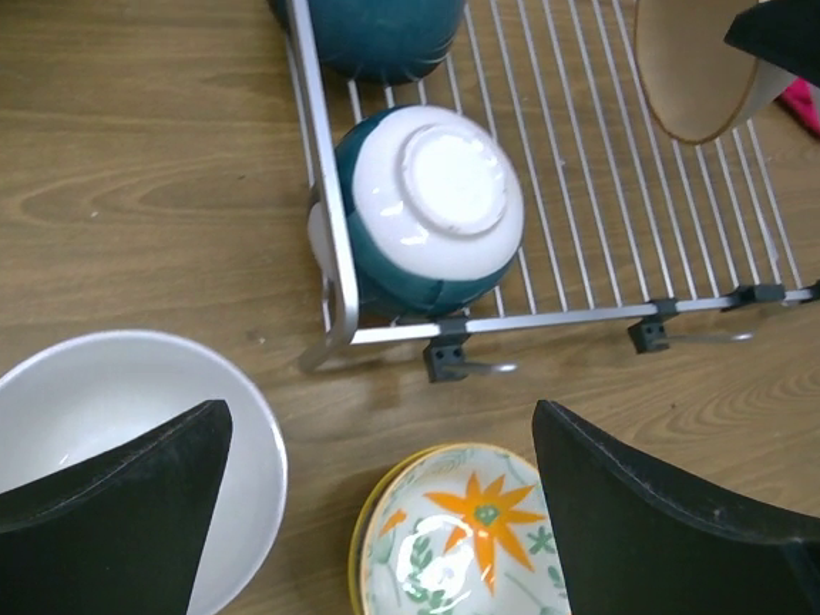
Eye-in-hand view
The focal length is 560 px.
the white bowl at (91, 393) from gripper fingertips:
0.152 m
TCP approach offset of the teal bowl at (430, 188):
0.138 m
fingertip-to-teal bowl at (430, 188) lateral offset:
right by 0.019 m
TCP approach offset of the floral bowl at (459, 597):
0.009 m
